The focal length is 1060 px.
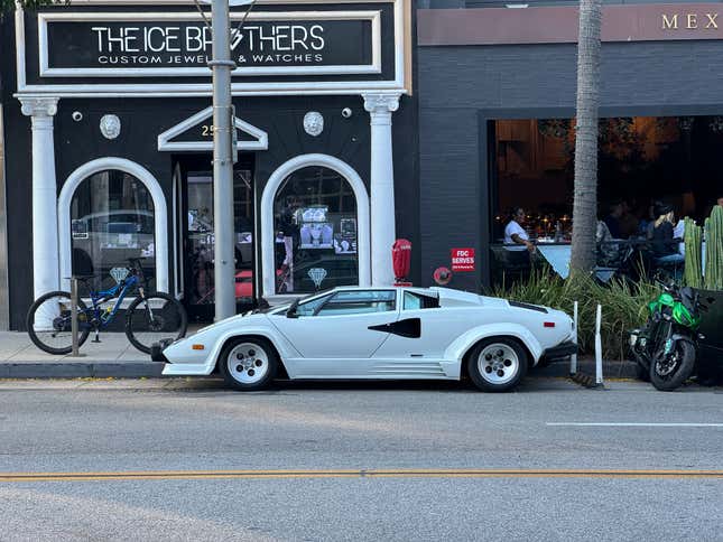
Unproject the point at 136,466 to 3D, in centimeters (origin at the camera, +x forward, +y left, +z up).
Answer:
(775, 165, -143)

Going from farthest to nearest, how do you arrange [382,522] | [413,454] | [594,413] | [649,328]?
1. [649,328]
2. [594,413]
3. [413,454]
4. [382,522]

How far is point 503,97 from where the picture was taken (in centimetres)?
1672

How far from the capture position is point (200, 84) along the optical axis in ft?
53.7

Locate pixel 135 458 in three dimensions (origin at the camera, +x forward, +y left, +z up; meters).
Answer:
(8.04, 1.72, -1.43)

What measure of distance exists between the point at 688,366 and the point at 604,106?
6367 mm

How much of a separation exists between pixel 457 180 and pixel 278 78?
3.23 metres

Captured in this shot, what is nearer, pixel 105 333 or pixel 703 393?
pixel 703 393

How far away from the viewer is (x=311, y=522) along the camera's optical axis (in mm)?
6254

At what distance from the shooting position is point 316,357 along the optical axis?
11.7 metres

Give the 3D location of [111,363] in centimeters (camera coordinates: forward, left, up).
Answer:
(1305, 308, -114)

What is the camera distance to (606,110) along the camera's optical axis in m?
16.7

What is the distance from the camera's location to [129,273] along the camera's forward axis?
47.6ft

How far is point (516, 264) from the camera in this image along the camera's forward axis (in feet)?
55.6

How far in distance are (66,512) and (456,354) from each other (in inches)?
231

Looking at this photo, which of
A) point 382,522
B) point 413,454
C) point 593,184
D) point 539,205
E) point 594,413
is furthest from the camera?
point 539,205

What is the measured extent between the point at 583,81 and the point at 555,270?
11.4 feet

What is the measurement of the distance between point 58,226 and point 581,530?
12.1 meters

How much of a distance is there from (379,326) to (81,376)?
3915 millimetres

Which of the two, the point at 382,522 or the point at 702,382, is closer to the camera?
the point at 382,522

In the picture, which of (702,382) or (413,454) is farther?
(702,382)

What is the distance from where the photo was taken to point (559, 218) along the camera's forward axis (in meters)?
17.9

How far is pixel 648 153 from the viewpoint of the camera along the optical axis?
1825 centimetres
